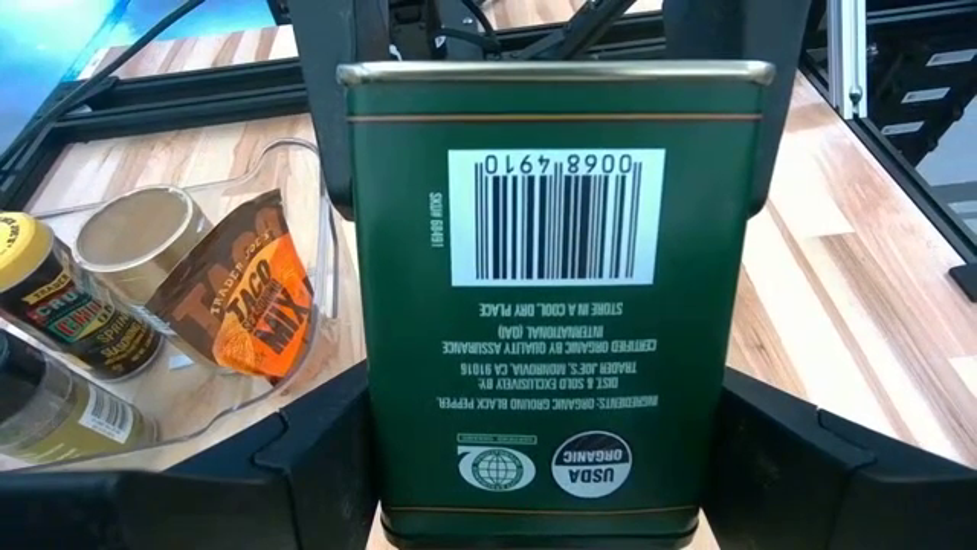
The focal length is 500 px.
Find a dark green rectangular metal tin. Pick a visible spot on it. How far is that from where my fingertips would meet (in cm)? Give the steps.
Where the fingertips would meet: at (537, 366), depth: about 11.0 cm
Dark green rectangular metal tin: at (673, 106), depth: about 6.2 cm
Ahead = object depth - fingertip depth = 6.2 - 11.0 = -4.8 cm
Right of the fingertips: about 1.3 cm
Down from the fingertips: about -4.1 cm
Total distance = sqrt(ahead^2 + right^2 + down^2) = sqrt((-4.8)^2 + 1.3^2 + (-4.1)^2) = 6.4 cm
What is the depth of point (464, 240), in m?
0.068
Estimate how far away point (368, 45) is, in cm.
8.3
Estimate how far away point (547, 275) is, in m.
0.069
